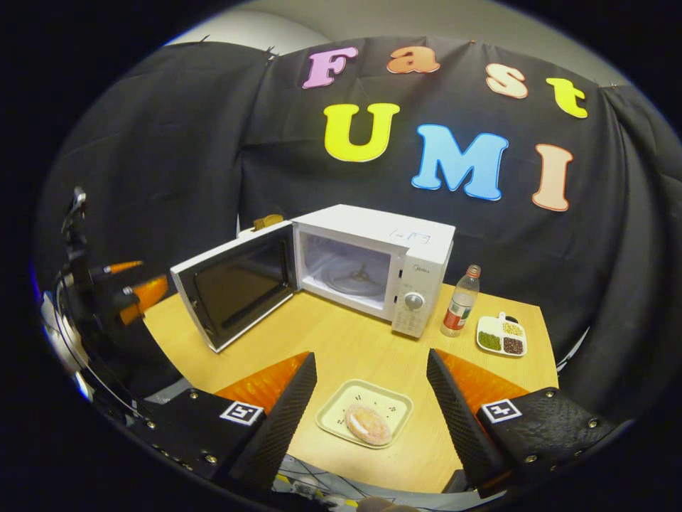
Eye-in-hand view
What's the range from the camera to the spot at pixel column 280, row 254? Approximately 22.9 inches
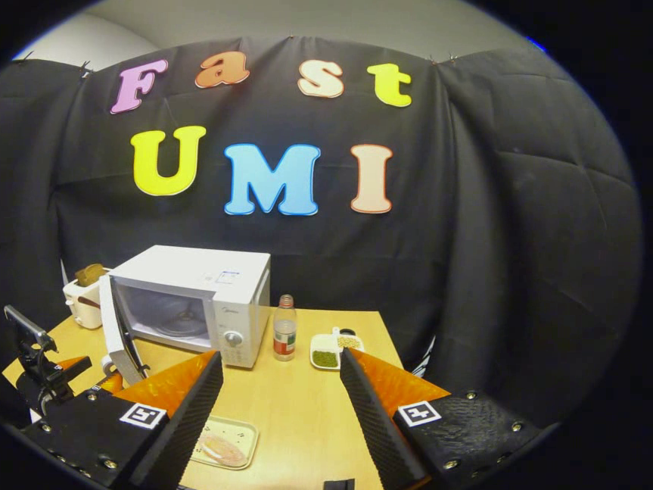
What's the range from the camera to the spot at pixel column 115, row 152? Approximately 25.2 inches
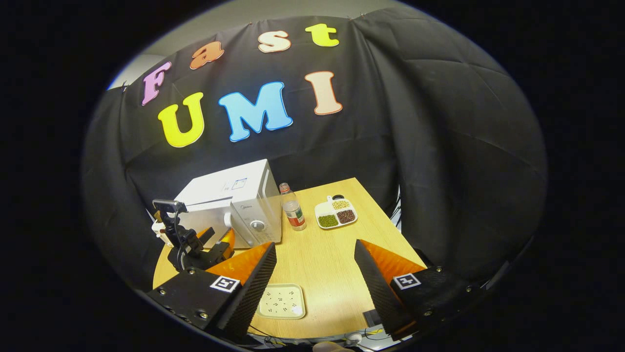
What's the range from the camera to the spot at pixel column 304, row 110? Approximately 29.5 inches
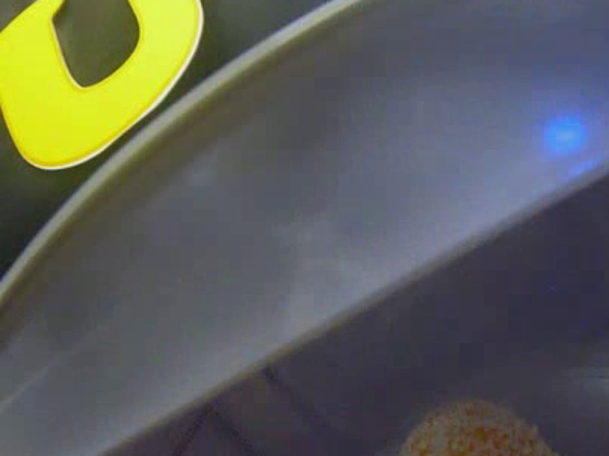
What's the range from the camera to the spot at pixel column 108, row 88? Approximately 19.7 inches
